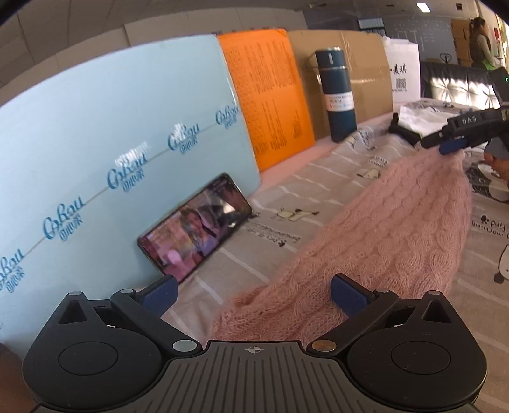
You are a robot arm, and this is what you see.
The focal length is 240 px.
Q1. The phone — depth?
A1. 28.8 cm

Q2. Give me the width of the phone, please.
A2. 7.1 cm

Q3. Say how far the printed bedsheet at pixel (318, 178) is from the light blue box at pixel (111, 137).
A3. 30.8 cm

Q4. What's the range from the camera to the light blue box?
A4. 20.5 cm

